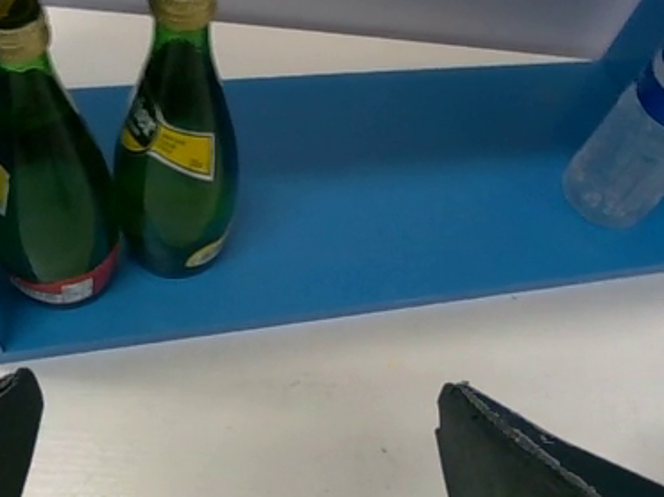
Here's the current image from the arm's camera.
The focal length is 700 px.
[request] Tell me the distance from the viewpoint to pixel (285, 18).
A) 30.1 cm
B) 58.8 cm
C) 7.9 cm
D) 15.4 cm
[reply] B) 58.8 cm
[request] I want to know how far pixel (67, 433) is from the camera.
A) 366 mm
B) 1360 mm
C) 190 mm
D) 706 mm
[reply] A) 366 mm
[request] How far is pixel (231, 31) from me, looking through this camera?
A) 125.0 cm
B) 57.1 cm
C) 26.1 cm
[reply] B) 57.1 cm
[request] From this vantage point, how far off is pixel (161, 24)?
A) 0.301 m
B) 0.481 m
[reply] A) 0.301 m
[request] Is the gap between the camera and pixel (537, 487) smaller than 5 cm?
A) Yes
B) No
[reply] B) No
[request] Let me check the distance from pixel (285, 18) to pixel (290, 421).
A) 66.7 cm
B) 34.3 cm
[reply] B) 34.3 cm
